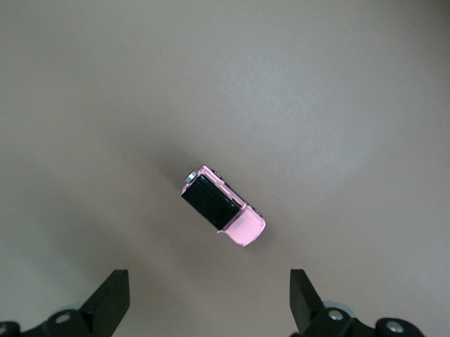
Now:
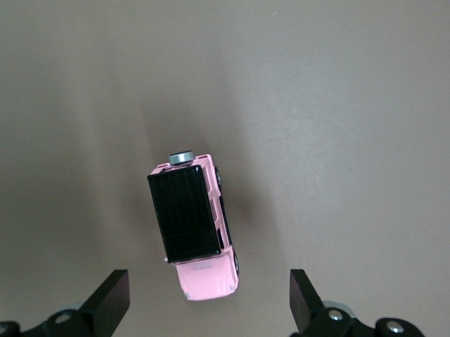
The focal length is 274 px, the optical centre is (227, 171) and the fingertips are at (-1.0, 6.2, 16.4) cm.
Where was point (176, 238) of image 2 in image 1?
[214, 216]
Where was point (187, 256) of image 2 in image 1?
[226, 222]
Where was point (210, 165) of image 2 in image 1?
[208, 170]
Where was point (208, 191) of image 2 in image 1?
[215, 184]
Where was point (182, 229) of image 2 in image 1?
[215, 210]
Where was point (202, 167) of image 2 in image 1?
[204, 174]
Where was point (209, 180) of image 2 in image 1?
[212, 178]
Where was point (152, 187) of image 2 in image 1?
[187, 200]
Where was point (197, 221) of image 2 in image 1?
[219, 201]
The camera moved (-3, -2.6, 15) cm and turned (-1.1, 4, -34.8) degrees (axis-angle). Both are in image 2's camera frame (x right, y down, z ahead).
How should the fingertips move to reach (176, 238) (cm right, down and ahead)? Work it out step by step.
Same point in image 1: (214, 216)
Lens distortion: small
With the camera's turn undone = (214, 216) rotated by (1.1, -4, 34.8) degrees = (174, 190)
Disparity in y = 190 − 238 = -48 px
Pixels from centre = 190 − 171 = 19 px
Depth = (focal length × move down − pixels from centre × move ahead) / disparity = (274 × (-2.6) − 19 × 15) / (-48) = (-712.4 − 285) / (-48) = -997.4 / (-48) = 20.8 cm
Right of the camera = (x − centre x) × depth / focal length = (176 − 227) × 20.8 / 274 = -3.9 cm
Down from the camera = (y − centre y) × depth / focal length = (238 − 171) × 20.8 / 274 = 5.1 cm
Offset = (right, down, depth) − fingertips = (-3.9, 5.1, 20.8) − (-1.0, 6.2, 16.4) = (-2.9, -1.1, 4.4) cm
Would the fingertips close on that exact spot? no
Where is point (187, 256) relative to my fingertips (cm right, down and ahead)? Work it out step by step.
Same point in image 1: (226, 222)
Lens distortion: small
With the camera's turn undone = (226, 222) rotated by (1.1, -4, 34.8) degrees = (181, 202)
Disparity in y = 202 − 256 = -54 px
Pixels from centre = 202 − 171 = 31 px
Depth = (focal length × move down − pixels from centre × move ahead) / disparity = (274 × (-2.6) − 31 × 15) / (-54) = (-712.4 − 465) / (-54) = -1177.4 / (-54) = 21.8 cm
Right of the camera = (x − centre x) × depth / focal length = (187 − 227) × 21.8 / 274 = -3.2 cm
Down from the camera = (y − centre y) × depth / focal length = (256 − 171) × 21.8 / 274 = 6.8 cm
Offset = (right, down, depth) − fingertips = (-3.2, 6.8, 21.8) − (-1.0, 6.2, 16.4) = (-2.2, 0.6, 5.4) cm
Would the fingertips close on that exact spot? no
